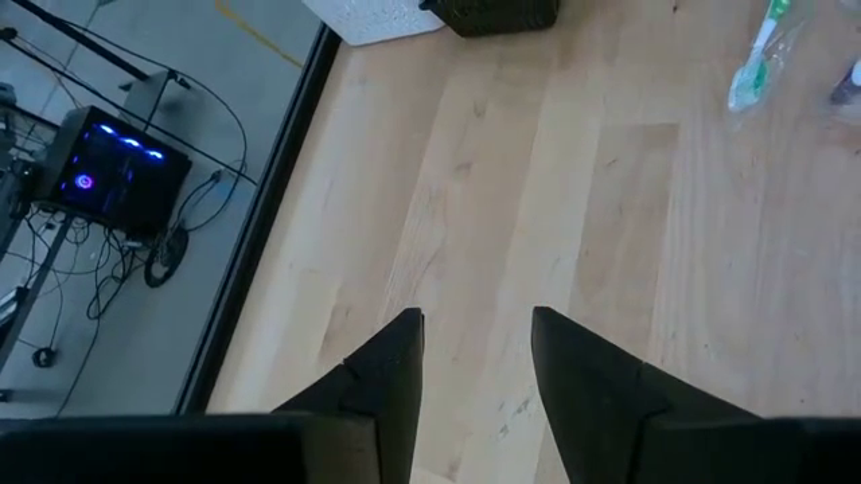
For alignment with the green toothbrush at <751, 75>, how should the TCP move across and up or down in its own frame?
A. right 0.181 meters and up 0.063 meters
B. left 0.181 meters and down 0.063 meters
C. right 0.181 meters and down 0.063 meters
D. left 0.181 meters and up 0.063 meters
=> A
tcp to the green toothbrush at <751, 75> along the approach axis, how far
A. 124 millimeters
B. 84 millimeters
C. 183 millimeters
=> C
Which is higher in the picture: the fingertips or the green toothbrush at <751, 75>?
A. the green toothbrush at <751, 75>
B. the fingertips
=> A
